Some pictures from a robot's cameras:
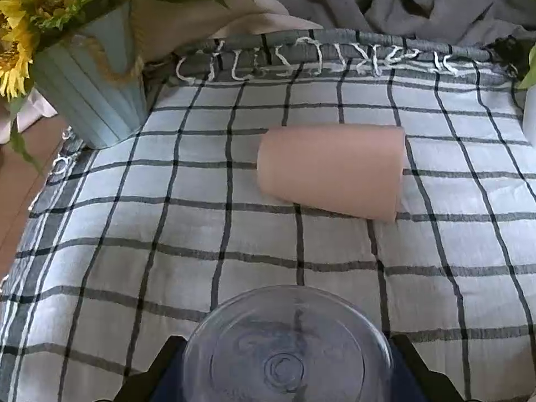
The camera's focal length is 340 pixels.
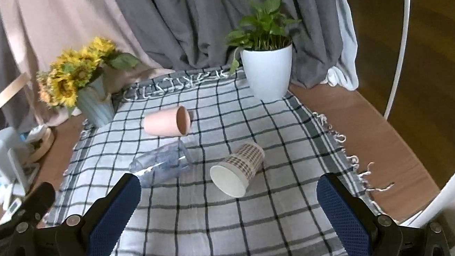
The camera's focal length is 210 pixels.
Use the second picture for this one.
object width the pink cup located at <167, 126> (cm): 7.0
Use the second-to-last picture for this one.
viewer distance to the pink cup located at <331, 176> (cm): 23.1
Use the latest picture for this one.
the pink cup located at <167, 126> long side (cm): 13.2
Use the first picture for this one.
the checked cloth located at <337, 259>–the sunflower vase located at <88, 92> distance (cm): 30.5
